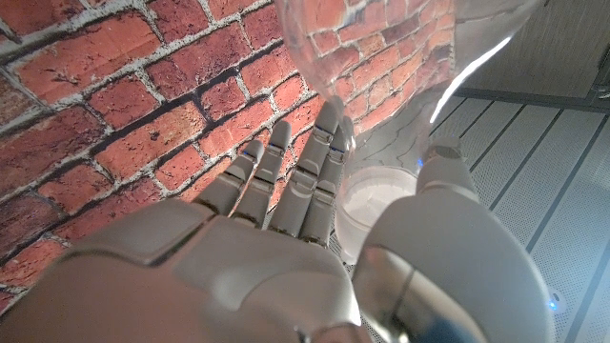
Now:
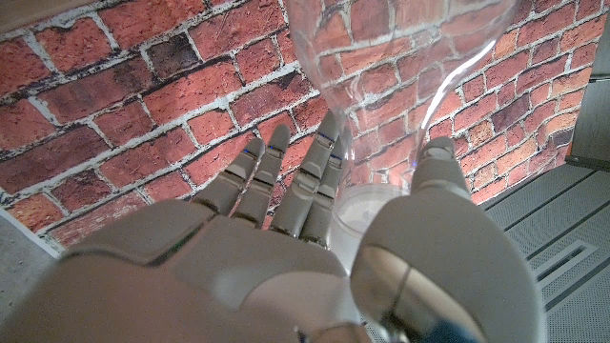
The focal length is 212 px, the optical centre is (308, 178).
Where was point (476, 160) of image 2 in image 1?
[370, 72]
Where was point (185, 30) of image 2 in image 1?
out of view
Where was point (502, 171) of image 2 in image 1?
[396, 86]
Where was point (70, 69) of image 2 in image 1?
out of view
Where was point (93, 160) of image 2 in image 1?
out of view
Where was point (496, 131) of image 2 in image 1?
[387, 38]
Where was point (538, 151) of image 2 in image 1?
[425, 64]
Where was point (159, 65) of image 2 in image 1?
out of view
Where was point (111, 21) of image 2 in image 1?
out of view
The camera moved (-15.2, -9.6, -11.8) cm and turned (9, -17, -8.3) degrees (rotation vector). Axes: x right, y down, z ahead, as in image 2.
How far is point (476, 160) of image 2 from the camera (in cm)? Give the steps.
Same point in image 1: (370, 72)
Lens distortion: small, but non-square pixels can throw off triangulation
Depth by eye ≈ 68.9 cm
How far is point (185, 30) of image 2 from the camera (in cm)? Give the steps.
Same point in image 1: out of view, so can't triangulate
Depth by eye ≈ 40.5 cm
